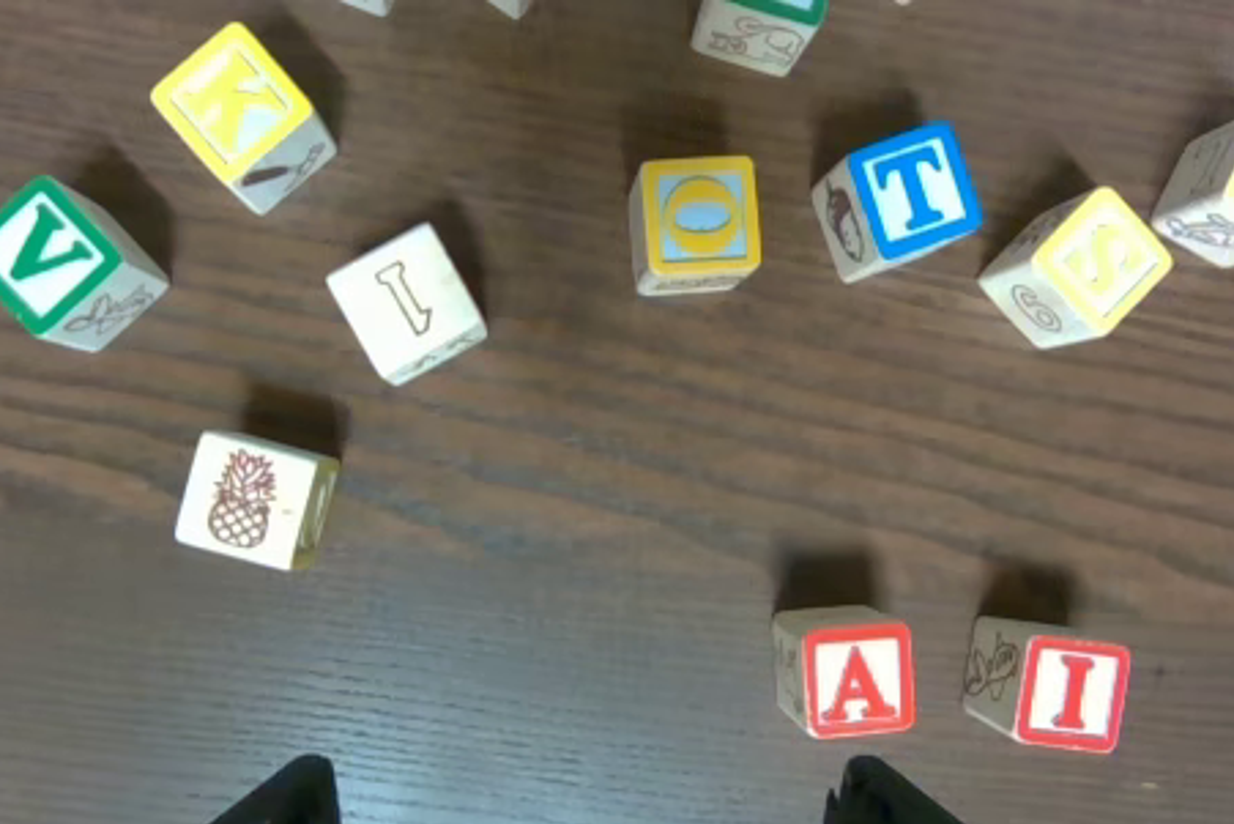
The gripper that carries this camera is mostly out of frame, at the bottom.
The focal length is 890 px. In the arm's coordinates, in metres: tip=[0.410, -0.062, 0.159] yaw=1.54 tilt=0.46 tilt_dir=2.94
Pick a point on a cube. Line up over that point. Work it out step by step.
Cube: at (1084, 261)
Where the gripper would land: (526, 606)
Gap right in the image ≈ 0.147 m
Gap up in the image ≈ 0.097 m
Image right, in the arm's axes = (cos(yaw), sin(yaw)) = (cos(1.54), sin(1.54)) = (0.031, 1.000)
Image up, in the arm's axes = (-sin(yaw), cos(yaw)) = (-1.000, 0.031)
Move = gap right · image right + gap up · image up = 0.147 · (0.031, 1.000) + 0.097 · (-1.000, 0.031) = (-0.092, 0.150) m
New position = tip + move = (0.410, -0.062) + (-0.092, 0.150) = (0.318, 0.088) m
Length of the move = √((-0.092)² + 0.150²) = 0.176 m
Already lined up (within 0.02 m)? 0.176 ≥ 0.02, so no
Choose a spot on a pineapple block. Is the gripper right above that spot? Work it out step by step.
Pineapple block: at (253, 516)
Where the gripper would land: (526, 606)
Gap right in the image ≈ -0.071 m
Gap up in the image ≈ 0.027 m
Image right, in the arm's axes = (cos(yaw), sin(yaw)) = (cos(1.54), sin(1.54)) = (0.031, 1.000)
Image up, in the arm's axes = (-sin(yaw), cos(yaw)) = (-1.000, 0.031)
Move = gap right · image right + gap up · image up = -0.071 · (0.031, 1.000) + 0.027 · (-1.000, 0.031) = (-0.029, -0.070) m
New position = tip + move = (0.410, -0.062) + (-0.029, -0.070) = (0.381, -0.132) m
Length of the move = √((-0.029)² + (-0.070)²) = 0.076 m
Lined up (within 0.02 m)? 0.076 ≥ 0.02, so no
